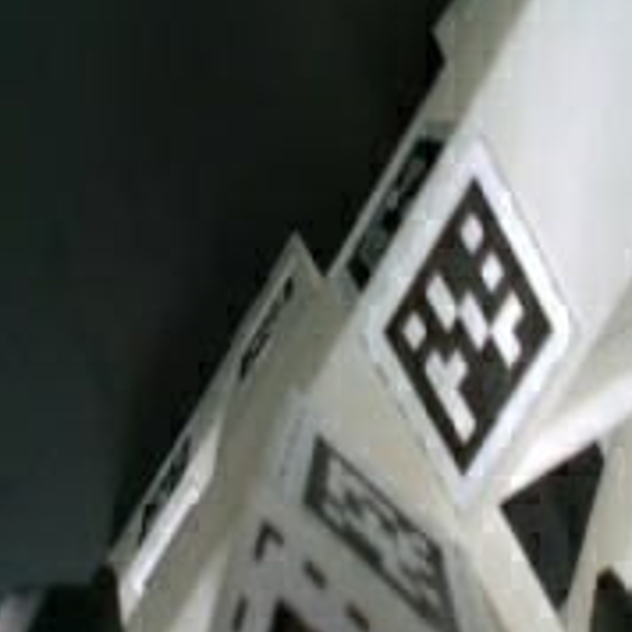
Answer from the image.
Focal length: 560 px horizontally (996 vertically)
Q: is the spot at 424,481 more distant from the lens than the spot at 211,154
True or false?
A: false
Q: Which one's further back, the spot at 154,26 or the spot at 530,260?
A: I think the spot at 154,26.
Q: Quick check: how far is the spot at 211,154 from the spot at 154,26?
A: Estimated: 28 millimeters.
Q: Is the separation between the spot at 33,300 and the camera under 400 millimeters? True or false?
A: true
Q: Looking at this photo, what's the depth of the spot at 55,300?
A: Its depth is about 182 millimeters.
